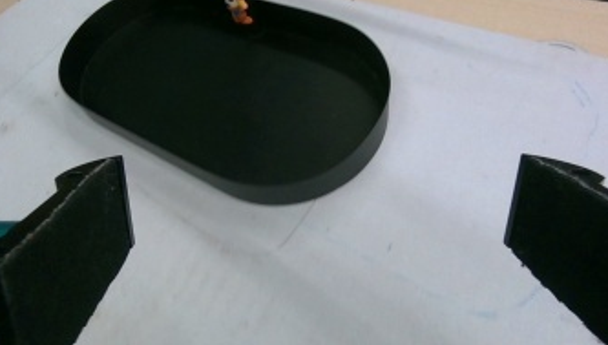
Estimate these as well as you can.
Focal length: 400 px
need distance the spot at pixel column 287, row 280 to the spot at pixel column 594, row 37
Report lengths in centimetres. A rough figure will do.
30
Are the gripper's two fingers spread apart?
Yes, there is a wide gap between the two fingers.
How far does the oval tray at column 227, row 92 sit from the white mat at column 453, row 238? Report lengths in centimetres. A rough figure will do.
20
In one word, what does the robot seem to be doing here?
Reaching
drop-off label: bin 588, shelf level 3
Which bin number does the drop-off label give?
The drop-off label gives bin 588.
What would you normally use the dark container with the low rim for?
Holding or carrying small items
